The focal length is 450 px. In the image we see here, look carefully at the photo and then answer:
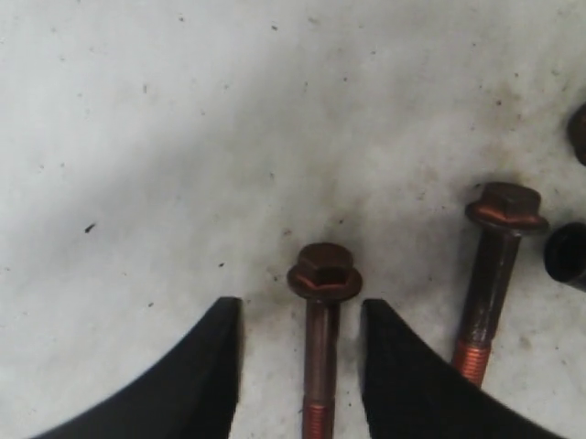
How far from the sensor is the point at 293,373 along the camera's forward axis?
0.140 m

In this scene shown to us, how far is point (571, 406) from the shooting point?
15.2cm

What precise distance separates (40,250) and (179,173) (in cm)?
4.3

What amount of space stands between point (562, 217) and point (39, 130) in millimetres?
144

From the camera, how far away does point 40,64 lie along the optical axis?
0.110 m

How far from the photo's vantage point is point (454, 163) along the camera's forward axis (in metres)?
0.125

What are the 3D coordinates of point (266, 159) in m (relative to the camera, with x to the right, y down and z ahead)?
(-0.007, -0.011, 0.121)

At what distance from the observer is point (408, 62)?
0.117 meters

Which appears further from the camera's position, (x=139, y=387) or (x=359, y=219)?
(x=359, y=219)

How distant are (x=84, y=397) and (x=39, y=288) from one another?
1.45 inches

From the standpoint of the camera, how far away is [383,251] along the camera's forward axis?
0.131m

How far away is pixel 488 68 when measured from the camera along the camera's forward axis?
0.119 metres

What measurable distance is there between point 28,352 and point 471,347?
12.7cm

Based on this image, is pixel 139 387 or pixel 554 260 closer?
pixel 139 387

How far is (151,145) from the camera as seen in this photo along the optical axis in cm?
11.7

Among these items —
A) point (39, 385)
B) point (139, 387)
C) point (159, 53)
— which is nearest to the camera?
point (139, 387)

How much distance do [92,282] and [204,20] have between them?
0.250ft

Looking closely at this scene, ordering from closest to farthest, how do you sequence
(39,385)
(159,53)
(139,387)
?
(139,387)
(159,53)
(39,385)

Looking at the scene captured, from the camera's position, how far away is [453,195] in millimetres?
128

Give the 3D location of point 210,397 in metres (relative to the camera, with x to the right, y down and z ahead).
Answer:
(-0.015, 0.035, 0.081)

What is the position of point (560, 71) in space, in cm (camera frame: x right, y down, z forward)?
(7.1, -3.4, 12.1)
